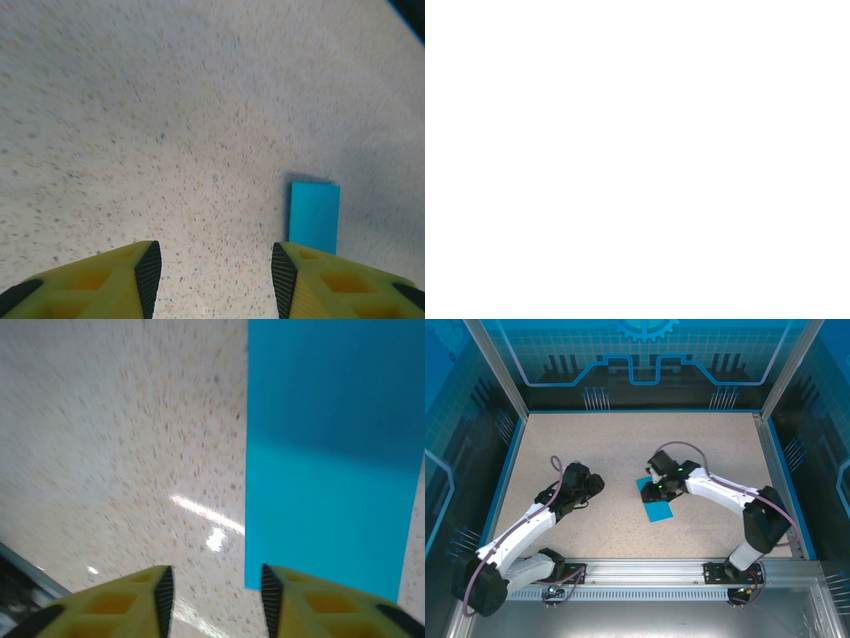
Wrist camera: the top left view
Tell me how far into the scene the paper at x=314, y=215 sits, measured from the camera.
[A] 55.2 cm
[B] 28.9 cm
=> B
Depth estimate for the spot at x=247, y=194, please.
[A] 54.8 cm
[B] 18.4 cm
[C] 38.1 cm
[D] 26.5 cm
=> D
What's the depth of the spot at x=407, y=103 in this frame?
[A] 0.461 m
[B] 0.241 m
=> A
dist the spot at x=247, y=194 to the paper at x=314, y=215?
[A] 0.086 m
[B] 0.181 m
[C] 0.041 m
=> A
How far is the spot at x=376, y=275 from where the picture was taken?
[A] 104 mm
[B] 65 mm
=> B
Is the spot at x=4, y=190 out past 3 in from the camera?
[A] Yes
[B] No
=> A
